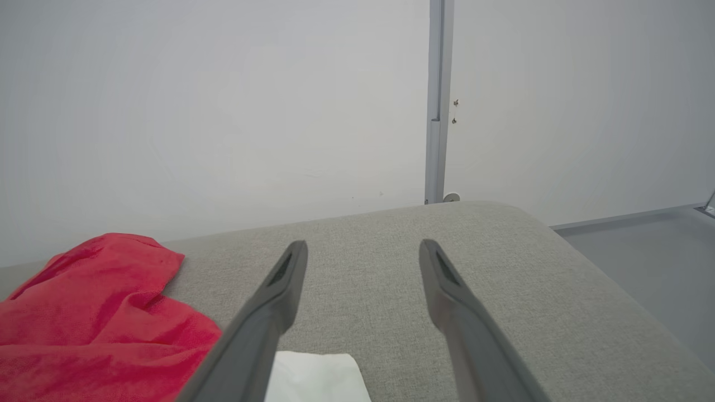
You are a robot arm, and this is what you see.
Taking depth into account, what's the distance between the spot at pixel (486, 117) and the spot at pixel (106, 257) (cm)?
72.0
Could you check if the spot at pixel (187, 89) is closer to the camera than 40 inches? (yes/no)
Yes.
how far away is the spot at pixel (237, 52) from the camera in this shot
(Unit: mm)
467
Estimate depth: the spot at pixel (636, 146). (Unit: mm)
745
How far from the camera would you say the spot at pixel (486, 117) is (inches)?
25.4
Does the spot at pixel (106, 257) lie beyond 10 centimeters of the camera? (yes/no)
Yes.
